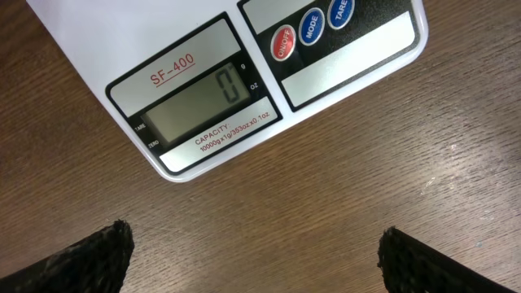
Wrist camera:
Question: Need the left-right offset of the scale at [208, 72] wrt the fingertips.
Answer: left: 2.4 centimeters

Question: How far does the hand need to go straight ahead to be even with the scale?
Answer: 5.6 centimeters

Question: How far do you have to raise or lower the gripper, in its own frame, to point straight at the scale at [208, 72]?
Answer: up: 4.9 centimeters

